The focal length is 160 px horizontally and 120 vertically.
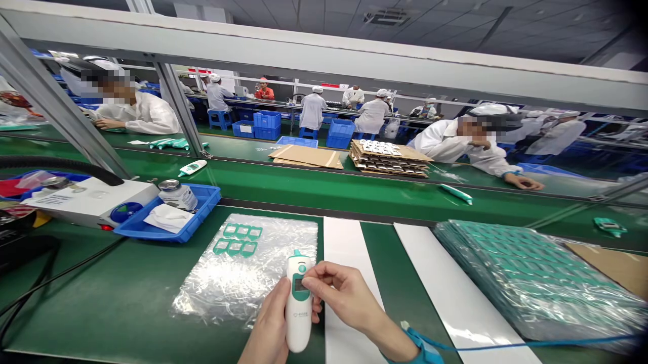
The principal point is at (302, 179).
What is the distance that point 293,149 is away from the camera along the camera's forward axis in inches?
37.00

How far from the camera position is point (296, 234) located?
400 mm

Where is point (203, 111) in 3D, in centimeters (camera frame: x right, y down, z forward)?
(-258.1, -236.3, 411.7)

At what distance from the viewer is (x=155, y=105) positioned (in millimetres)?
985

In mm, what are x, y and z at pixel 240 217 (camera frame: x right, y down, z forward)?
(-167, 135, 421)

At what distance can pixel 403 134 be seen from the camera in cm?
446.9

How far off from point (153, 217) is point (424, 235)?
0.743m

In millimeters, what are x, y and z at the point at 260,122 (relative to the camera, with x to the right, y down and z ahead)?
(-760, -1377, 2866)

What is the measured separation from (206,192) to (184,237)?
6.81 inches

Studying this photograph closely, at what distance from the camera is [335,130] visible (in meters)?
2.725

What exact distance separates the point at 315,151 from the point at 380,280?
80.3 centimetres

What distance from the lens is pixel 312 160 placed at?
83.1cm

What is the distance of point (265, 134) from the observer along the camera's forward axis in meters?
3.003

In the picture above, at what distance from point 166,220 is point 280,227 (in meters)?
0.287

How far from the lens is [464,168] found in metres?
1.122

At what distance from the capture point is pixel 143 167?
1.285m
